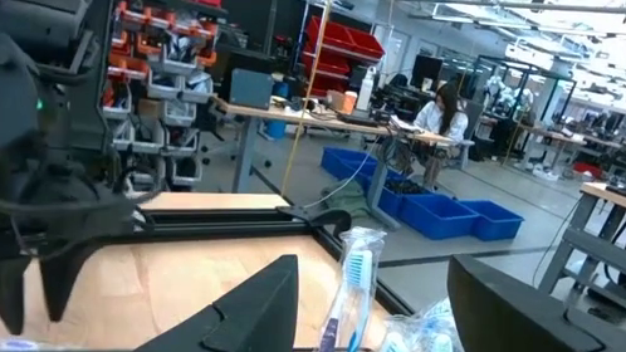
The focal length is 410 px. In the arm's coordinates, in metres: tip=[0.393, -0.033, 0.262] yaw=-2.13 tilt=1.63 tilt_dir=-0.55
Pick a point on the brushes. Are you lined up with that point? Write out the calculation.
Brushes: at (357, 302)
Where the gripper would land if lowered vertically: below the image
Error right in the image ≈ 0.028 m
Error up in the image ≈ 0.157 m
Image right, in the arm's axes = (cos(yaw), sin(yaw)) = (cos(-2.13), sin(-2.13)) = (-0.531, -0.848)
Image up, in the arm's axes = (-sin(yaw), cos(yaw)) = (0.848, -0.531)
Move = error right × image right + error up × image up = 0.028 × (-0.531, -0.848) + 0.157 × (0.848, -0.531) = (0.118, -0.107) m
Target = tip + move = (0.393, -0.033) + (0.118, -0.107) = (0.511, -0.140) m
Distance to move = √(0.118² + (-0.107)²) = 0.159 m
Lined up (within 0.02 m)? 0.159 ≥ 0.02, so no
